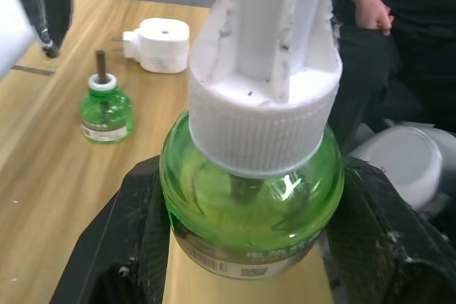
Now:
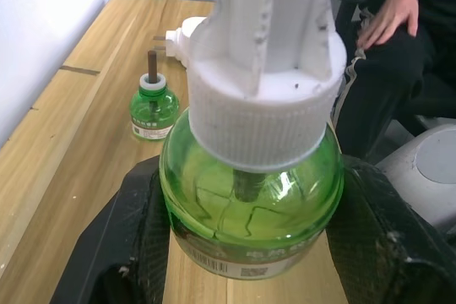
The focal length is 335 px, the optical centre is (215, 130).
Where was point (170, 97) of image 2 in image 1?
[121, 97]
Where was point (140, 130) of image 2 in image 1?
[90, 132]
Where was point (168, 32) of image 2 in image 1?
[125, 33]
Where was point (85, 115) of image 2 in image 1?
[35, 116]
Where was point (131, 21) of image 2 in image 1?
[92, 22]
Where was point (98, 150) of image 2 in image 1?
[45, 153]
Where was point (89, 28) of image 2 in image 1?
hidden
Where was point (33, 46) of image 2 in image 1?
out of view
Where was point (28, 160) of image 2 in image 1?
out of view
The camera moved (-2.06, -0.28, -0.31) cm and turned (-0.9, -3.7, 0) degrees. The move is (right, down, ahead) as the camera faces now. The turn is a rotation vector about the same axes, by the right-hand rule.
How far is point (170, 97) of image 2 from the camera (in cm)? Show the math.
Same point in image 1: (121, 97)
Lens distortion: small
Corrected for the turn = (121, 97) rotated by (0.9, 3.7, 0) degrees = (144, 92)
Shift in x = 144 − 170 = -26 px
Pixels from centre = 144 − 215 = -71 px
Depth = (focal length × move right − pixels from centre × move ahead) ÷ shift = (335 × (-2.06) − (-71) × (-0.31)) ÷ (-26) = (-690.1 − 22.01) ÷ (-26) = -712.11 ÷ (-26) = 27.4 cm
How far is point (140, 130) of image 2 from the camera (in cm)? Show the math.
Same point in image 1: (90, 132)
Lens distortion: small
Corrected for the turn = (90, 132) rotated by (0.9, 3.7, 0) degrees = (114, 127)
Shift in x = 114 − 140 = -26 px
Pixels from centre = 114 − 215 = -101 px
Depth = (focal length × move right − pixels from centre × move ahead) ÷ shift = (335 × (-2.06) − (-101) × (-0.31)) ÷ (-26) = (-690.1 − 31.31) ÷ (-26) = -721.41 ÷ (-26) = 27.7 cm
